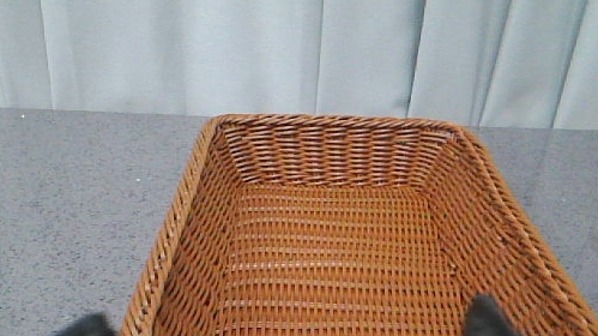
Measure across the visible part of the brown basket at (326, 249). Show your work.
True size: about 24.2 cm
Edge pixels: (143, 273), (565, 273)
Size in pixels = 565 - 143 = 422 px
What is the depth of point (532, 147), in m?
0.690
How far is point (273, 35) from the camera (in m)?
0.678
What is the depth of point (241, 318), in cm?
38.0
